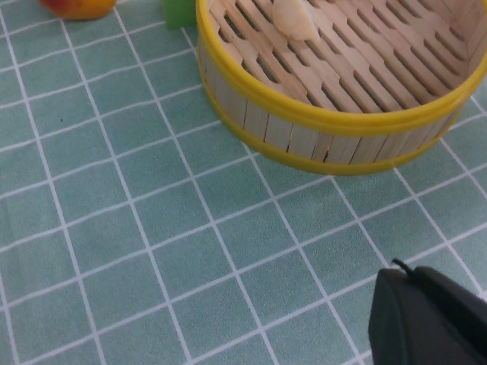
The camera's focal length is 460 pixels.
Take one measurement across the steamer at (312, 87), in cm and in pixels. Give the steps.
Real size ~ 19.4 cm
Edge pixels: (205, 87), (477, 87)
Apparent size = 477 - 205 = 272 px
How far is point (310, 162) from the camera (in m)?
0.338
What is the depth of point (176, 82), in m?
0.388
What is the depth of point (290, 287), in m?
0.305
